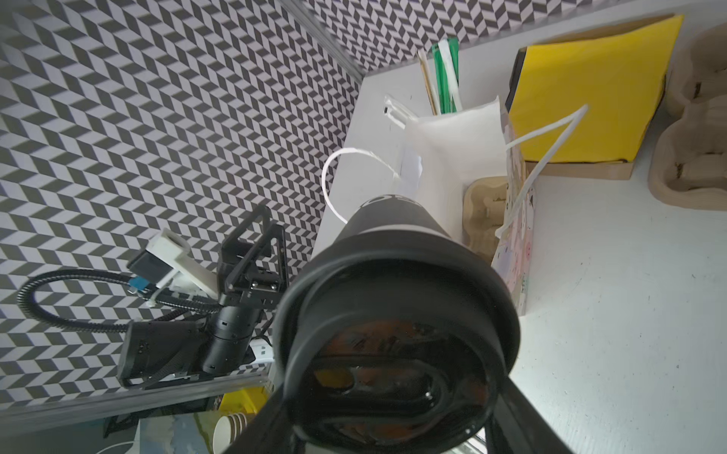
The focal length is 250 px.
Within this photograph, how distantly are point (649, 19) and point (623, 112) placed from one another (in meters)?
0.145

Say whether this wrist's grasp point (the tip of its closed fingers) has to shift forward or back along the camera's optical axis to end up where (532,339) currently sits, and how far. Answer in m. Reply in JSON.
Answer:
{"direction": "forward", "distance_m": 0.319}

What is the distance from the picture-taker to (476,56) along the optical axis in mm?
600

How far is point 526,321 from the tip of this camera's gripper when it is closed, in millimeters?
412

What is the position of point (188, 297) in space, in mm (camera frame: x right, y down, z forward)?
(-230, 66, 295)

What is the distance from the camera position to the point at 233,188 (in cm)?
69.0

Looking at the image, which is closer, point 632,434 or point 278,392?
point 278,392

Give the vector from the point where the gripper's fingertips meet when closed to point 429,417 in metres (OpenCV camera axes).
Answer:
(0.015, 0.002, -0.015)

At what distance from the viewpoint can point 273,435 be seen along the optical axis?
6.8 centimetres

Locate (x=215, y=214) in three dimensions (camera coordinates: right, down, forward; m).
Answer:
(-0.449, -0.057, 0.669)

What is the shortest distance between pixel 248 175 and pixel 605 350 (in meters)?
0.836

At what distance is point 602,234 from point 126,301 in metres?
0.946

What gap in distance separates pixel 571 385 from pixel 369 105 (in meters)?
0.798

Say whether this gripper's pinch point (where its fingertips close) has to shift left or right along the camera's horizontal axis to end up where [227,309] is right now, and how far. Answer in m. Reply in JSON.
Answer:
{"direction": "left", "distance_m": 0.192}

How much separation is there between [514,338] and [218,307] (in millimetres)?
330

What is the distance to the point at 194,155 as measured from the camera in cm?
61.4

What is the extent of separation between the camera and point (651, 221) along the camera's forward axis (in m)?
0.358

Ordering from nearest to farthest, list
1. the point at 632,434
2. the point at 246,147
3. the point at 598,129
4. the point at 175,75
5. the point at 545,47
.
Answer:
the point at 632,434 → the point at 598,129 → the point at 545,47 → the point at 175,75 → the point at 246,147

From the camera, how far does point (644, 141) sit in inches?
14.87

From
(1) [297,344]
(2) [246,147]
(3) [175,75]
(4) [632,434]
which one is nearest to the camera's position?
(1) [297,344]

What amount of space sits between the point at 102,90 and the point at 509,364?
2.528ft

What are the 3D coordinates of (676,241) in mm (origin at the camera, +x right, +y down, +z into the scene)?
(388, 4, 339)

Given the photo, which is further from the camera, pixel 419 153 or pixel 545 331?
pixel 545 331

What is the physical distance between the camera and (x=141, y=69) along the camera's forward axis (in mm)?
520

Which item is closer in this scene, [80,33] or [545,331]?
[545,331]

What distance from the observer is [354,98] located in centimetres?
92.9

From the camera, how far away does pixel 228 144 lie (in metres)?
0.663
